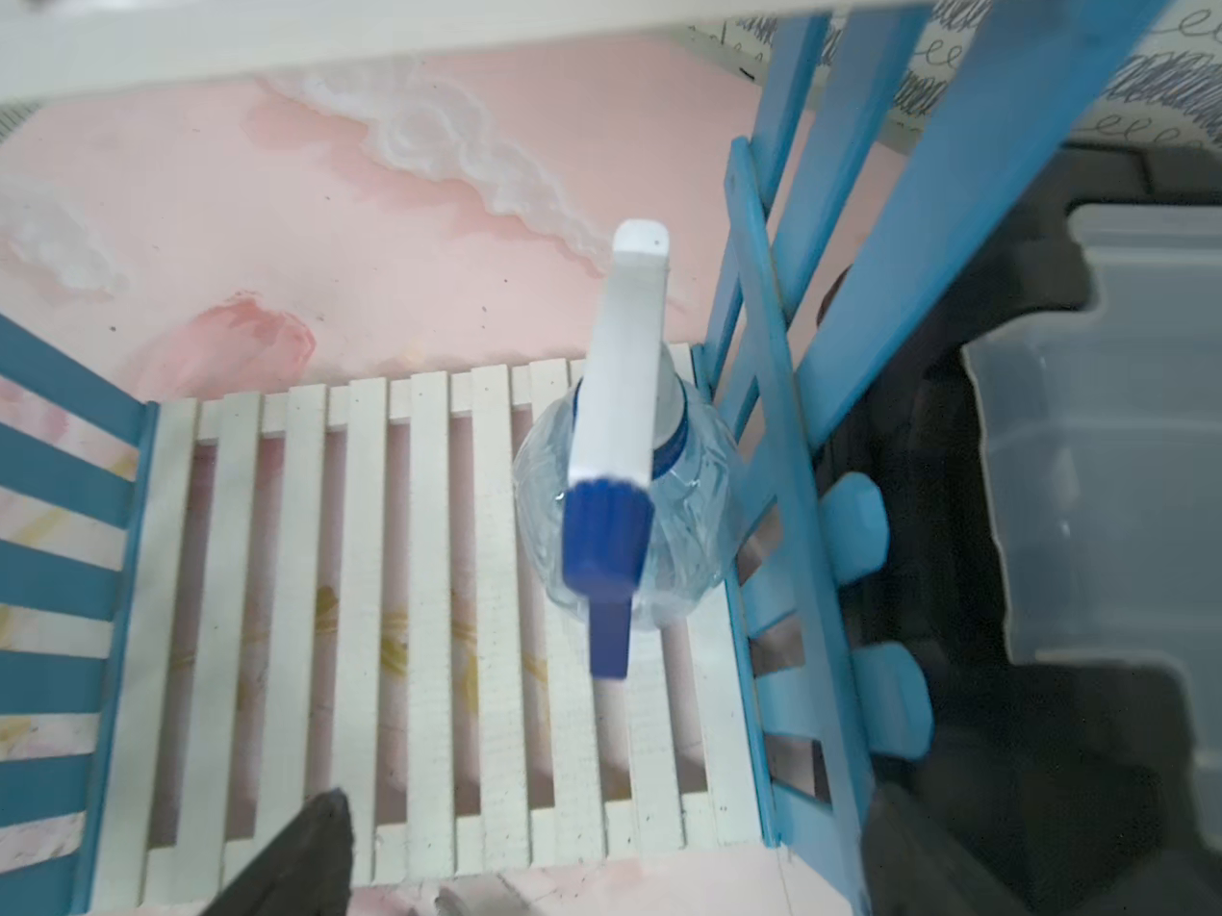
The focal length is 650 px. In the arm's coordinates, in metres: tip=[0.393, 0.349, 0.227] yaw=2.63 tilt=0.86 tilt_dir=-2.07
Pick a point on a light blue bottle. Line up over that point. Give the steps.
Light blue bottle: pixel (623, 465)
Spot straight below the gripper: (607, 778)
Gap right in the picture ≈ 0.004 m
Gap up in the picture ≈ 0.050 m
Picture right, in the arm's axes = (cos(yaw), sin(yaw)) = (cos(2.63), sin(2.63)) = (-0.872, 0.490)
Picture up, in the arm's axes = (-sin(yaw), cos(yaw)) = (-0.490, -0.872)
Move = gap right · picture right + gap up · picture up = 0.004 · (-0.872, 0.490) + 0.050 · (-0.490, -0.872) = (-0.028, -0.042) m
New position = tip + move = (0.393, 0.349) + (-0.028, -0.042) = (0.365, 0.307) m
Distance to move = √((-0.028)² + (-0.042)²) = 0.050 m
Lined up to begin with (within 0.02 m)? 0.050 ≥ 0.02, so no
